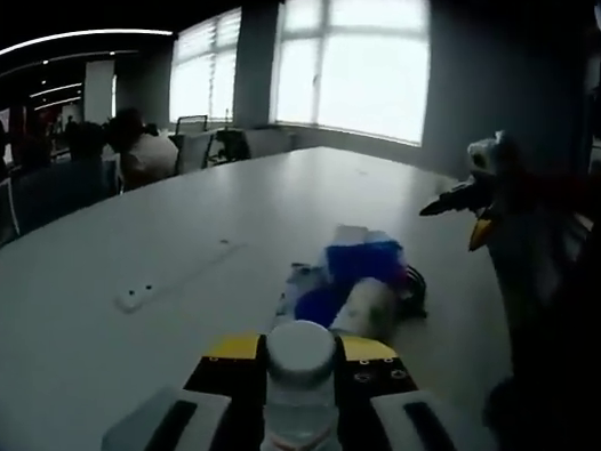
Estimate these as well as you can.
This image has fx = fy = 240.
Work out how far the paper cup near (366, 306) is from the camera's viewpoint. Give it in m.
Looks like 0.273 m.
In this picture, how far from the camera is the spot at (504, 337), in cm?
It's about 25.1 cm away.
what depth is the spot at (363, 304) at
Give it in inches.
It's 10.9 in away.
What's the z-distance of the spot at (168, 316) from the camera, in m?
I'd estimate 0.306 m.
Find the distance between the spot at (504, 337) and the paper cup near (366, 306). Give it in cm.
Close to 25.5 cm.
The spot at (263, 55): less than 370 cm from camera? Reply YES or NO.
YES
